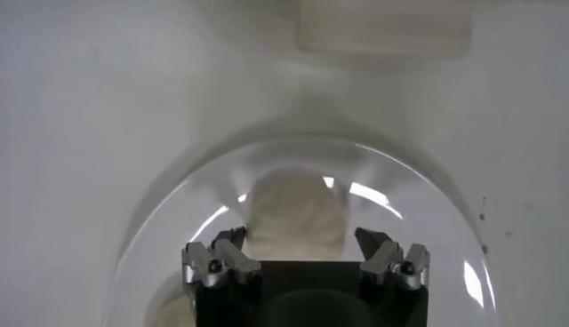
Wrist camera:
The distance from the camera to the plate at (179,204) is 228 mm.
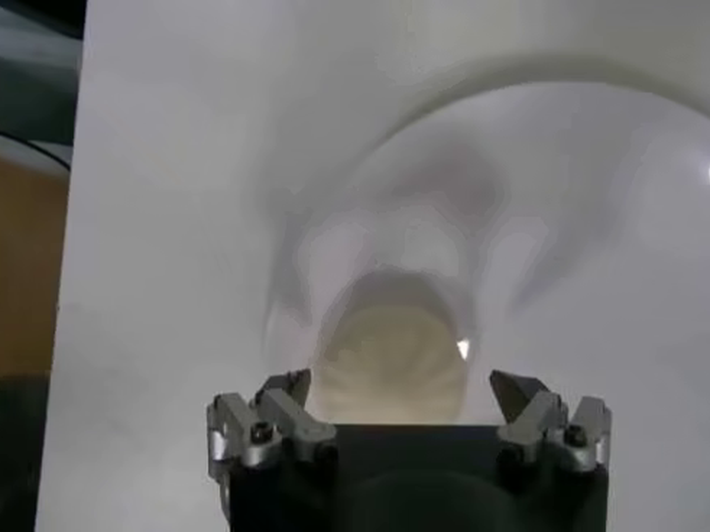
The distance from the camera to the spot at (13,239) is 982 mm.
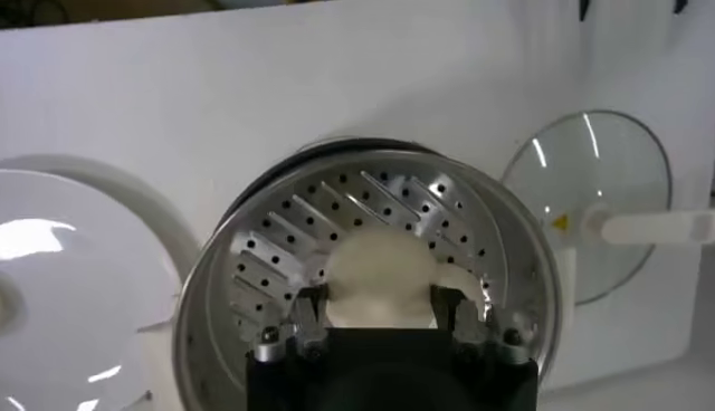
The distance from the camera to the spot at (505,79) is 462 mm.
